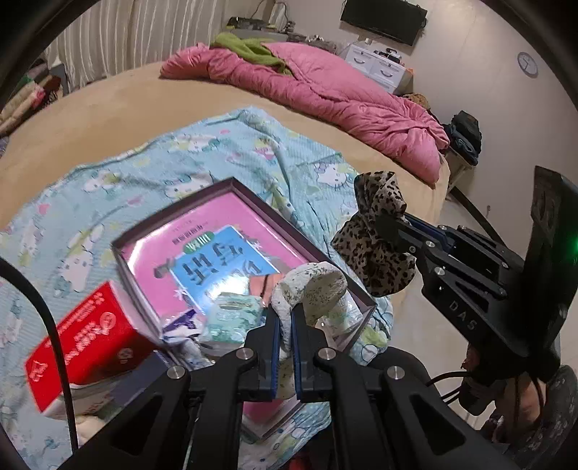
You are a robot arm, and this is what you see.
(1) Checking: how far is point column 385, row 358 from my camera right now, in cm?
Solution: 27.2 cm
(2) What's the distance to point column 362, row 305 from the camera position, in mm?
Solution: 285 mm
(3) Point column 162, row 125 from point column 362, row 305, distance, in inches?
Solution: 24.5 in
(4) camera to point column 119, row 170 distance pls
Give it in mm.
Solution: 340 mm
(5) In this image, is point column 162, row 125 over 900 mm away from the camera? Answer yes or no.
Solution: no
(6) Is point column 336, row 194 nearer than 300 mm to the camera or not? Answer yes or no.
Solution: no
